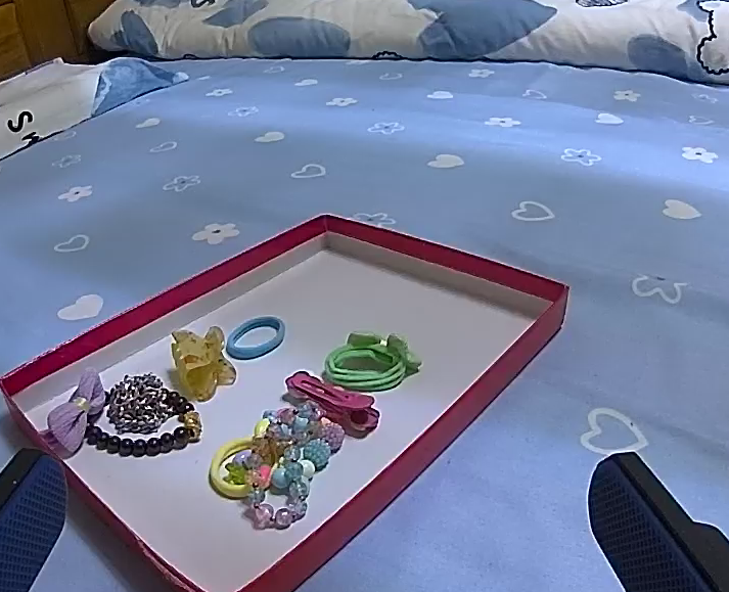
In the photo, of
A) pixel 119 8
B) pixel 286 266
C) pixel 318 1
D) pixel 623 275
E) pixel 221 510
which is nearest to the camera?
pixel 221 510

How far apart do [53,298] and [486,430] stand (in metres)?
0.353

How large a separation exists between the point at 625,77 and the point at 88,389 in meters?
0.915

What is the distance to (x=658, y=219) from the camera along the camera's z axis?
505 millimetres

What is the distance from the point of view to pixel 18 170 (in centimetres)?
79.0

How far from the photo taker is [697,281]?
41.8 centimetres

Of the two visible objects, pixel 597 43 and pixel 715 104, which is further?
pixel 597 43

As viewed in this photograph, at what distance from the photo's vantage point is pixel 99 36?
52.05 inches

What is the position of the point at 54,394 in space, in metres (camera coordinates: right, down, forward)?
(-0.189, 0.062, 0.350)

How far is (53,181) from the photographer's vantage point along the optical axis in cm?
73.1

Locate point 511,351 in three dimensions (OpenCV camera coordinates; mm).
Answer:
(80, 30, 334)

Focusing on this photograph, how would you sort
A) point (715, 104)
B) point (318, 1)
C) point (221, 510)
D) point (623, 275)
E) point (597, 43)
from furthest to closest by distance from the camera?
point (318, 1) > point (597, 43) > point (715, 104) > point (623, 275) > point (221, 510)

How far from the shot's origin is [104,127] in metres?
0.920

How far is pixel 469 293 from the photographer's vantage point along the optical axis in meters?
0.433

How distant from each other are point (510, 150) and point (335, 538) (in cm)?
51.5

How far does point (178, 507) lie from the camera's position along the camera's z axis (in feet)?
0.910

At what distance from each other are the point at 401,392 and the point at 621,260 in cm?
22.0

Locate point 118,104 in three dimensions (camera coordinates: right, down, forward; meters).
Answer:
(-0.436, -0.340, 1.022)

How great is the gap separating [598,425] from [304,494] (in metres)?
0.157

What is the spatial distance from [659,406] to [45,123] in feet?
3.220

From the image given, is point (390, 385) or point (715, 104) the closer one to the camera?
point (390, 385)

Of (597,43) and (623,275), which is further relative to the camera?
(597,43)

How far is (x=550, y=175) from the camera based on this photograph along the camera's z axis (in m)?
0.597
